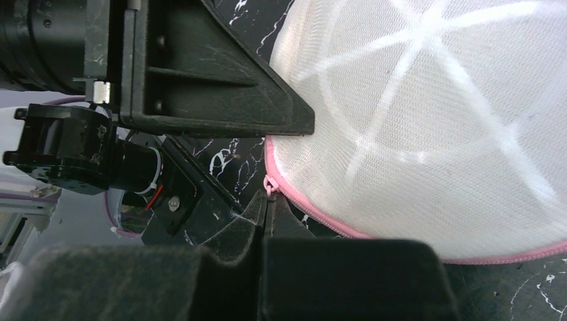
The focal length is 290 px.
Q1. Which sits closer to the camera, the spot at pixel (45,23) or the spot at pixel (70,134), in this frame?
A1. the spot at pixel (45,23)

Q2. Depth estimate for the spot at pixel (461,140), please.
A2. 103 millimeters

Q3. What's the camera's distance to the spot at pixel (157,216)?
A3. 374 millimeters

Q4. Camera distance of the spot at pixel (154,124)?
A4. 126 millimeters

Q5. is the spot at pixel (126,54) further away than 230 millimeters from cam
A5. no

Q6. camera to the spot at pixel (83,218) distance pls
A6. 500 millimeters

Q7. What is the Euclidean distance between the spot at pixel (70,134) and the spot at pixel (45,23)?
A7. 182 millimeters

